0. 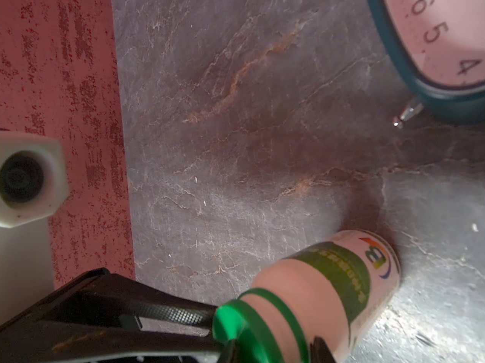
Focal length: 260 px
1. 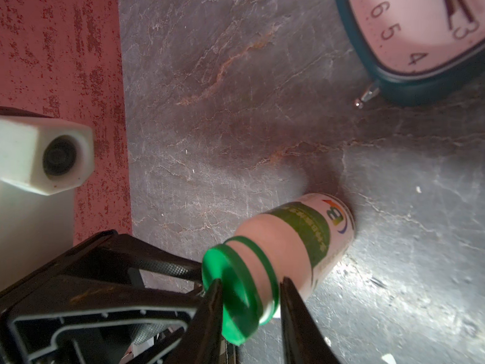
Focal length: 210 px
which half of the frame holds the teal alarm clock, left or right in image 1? right
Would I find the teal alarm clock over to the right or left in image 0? right
